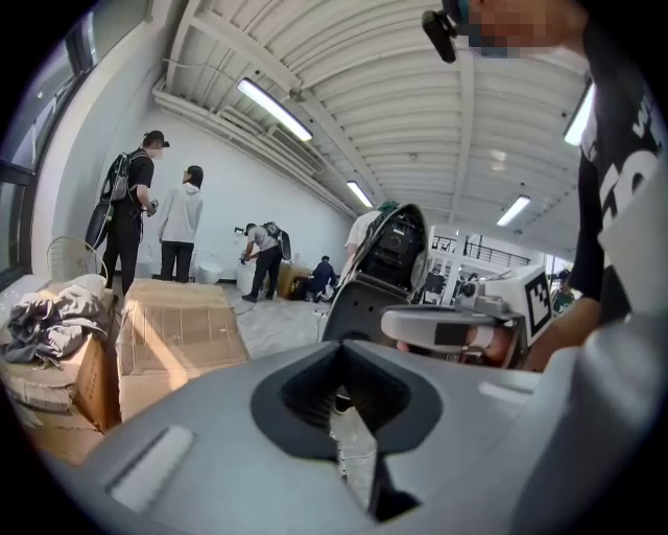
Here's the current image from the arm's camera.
camera range to point (332, 163): 275 cm.
true distance point (320, 166) to point (230, 285): 275 cm.
closest between point (442, 136) and point (282, 201): Point (442, 136).
true distance point (302, 157) to point (269, 188): 86 cm.
point (269, 188) range from camera: 272 cm.
